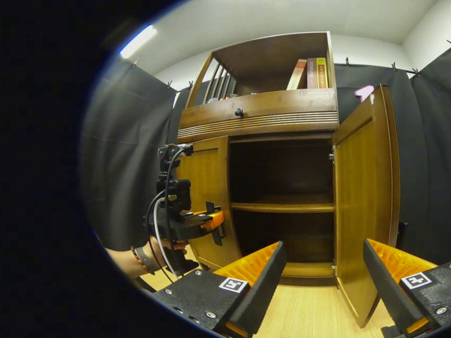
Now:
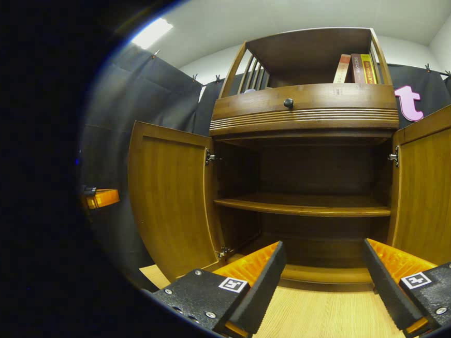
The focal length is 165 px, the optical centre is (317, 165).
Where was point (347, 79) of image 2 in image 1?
[300, 84]
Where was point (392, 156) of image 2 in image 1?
[330, 156]
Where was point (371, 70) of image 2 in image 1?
[324, 73]
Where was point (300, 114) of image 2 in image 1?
[252, 121]
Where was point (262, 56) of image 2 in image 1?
[228, 63]
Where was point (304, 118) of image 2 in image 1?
[256, 125]
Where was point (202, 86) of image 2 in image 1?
[176, 92]
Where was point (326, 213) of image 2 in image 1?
[274, 209]
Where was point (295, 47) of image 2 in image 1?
[257, 54]
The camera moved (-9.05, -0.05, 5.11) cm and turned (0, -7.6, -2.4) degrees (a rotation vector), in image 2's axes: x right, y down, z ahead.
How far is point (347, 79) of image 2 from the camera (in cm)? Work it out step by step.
Same point in image 1: (300, 84)
Lens distortion: too large to triangulate
Depth by eye ≈ 57.9 cm
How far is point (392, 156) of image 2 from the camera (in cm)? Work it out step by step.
Same point in image 1: (330, 156)
Lens distortion: too large to triangulate
Depth by eye ≈ 37.6 cm
